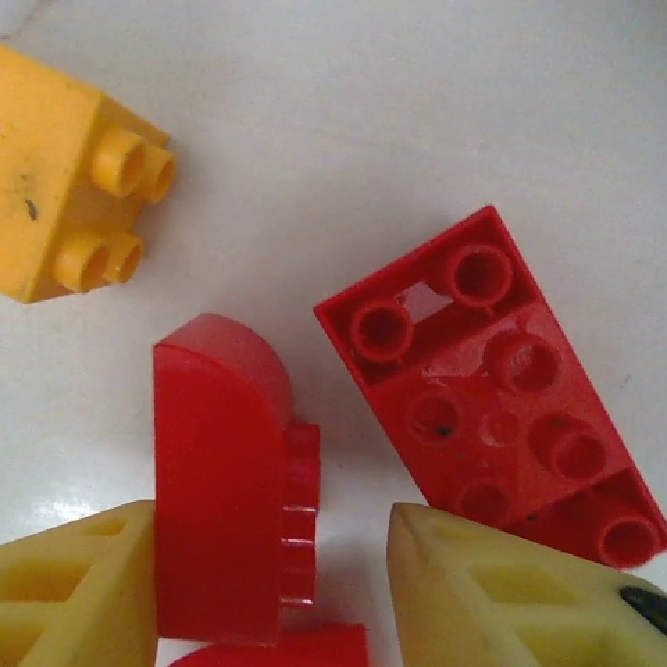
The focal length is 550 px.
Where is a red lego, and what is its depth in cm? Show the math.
Pixel: (449, 339)
Edges: (410, 470), (584, 374)
Size in the image = sqrt((584 - 410)^2 + (470 - 374)^2) = 199 px
Physical size ≈ 3.0 cm
Depth = focal length * physical size / size in the image = 550 * 3.0 / 199 = 8.3 cm
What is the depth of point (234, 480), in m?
0.080
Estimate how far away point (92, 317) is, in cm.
10.9
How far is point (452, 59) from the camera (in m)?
0.094
